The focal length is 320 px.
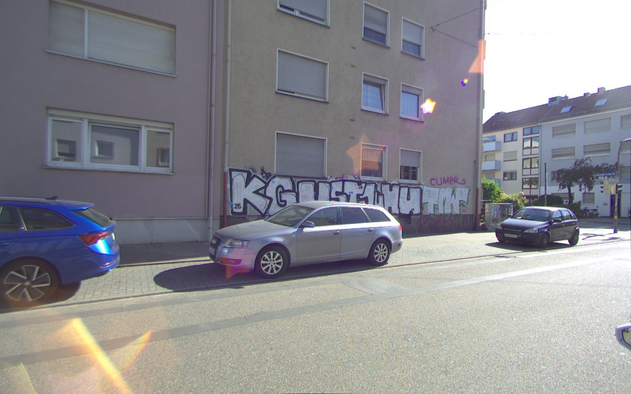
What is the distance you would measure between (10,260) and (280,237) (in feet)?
13.2

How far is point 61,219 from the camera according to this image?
16.1 feet

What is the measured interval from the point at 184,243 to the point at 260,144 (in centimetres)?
391

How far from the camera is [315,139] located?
12071mm

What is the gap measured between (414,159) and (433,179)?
4.73ft

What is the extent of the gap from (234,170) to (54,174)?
15.0ft

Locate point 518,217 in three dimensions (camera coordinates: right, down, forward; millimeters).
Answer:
(7618, 673, 12306)

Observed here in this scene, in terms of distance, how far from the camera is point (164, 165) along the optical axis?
954cm

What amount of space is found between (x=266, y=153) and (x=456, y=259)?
6697 millimetres

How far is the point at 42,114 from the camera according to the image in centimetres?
801

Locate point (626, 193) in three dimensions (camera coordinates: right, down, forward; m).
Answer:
(34.90, -0.61, 36.59)

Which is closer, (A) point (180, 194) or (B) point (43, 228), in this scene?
(B) point (43, 228)

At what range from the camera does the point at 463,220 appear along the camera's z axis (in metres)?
16.4

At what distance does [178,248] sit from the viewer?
840 centimetres

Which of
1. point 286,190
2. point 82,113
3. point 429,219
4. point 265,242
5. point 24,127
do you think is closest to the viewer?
point 265,242

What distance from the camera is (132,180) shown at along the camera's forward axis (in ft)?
29.5

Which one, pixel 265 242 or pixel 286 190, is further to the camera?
pixel 286 190

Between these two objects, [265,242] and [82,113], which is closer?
[265,242]

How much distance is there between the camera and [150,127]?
30.8 feet

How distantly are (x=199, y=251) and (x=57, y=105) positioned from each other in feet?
16.5

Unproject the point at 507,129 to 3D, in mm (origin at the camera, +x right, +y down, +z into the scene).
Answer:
(28233, -10025, 48069)

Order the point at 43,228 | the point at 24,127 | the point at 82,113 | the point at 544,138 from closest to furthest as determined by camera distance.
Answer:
the point at 43,228 < the point at 24,127 < the point at 82,113 < the point at 544,138

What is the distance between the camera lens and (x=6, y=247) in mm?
4445
